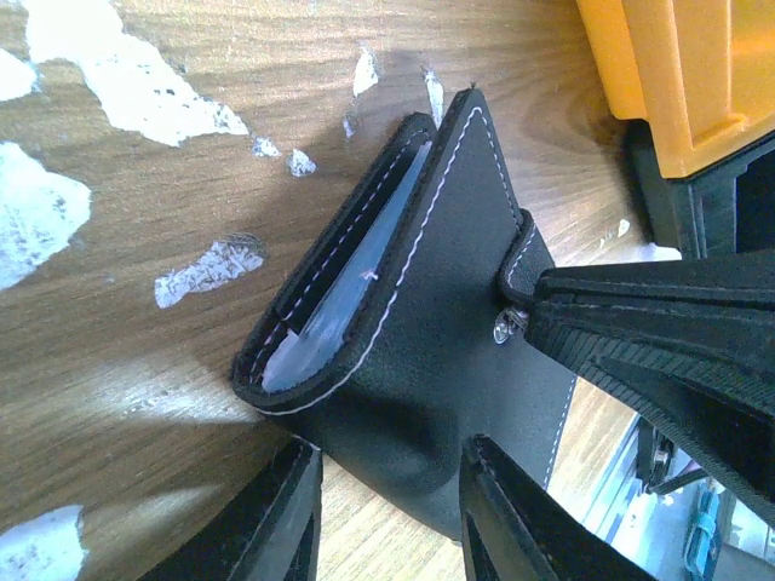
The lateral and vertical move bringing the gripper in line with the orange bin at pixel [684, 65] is 93 mm right and 73 mm up.
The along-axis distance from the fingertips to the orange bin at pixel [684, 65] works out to 92 mm.
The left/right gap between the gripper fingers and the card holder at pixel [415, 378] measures 5 mm right.
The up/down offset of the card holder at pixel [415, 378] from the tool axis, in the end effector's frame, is 21 mm up.
